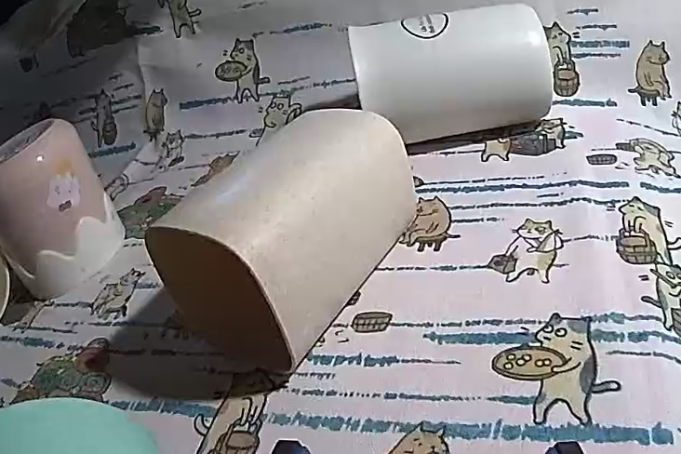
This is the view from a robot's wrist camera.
Input: If I exchange the positions of the white cup at (460, 72) and the beige cup at (263, 252), which way does the beige cup at (263, 252) travel in this photo, right or left?
Output: Right.
Input: Dragging both straight at the camera, does the beige cup at (263, 252) reach it after the white cup at (460, 72)?
Output: No.
Input: To approach the beige cup at (263, 252) from the side away from the white cup at (460, 72), do I come in from the right or left, in the camera view?
Output: Left.
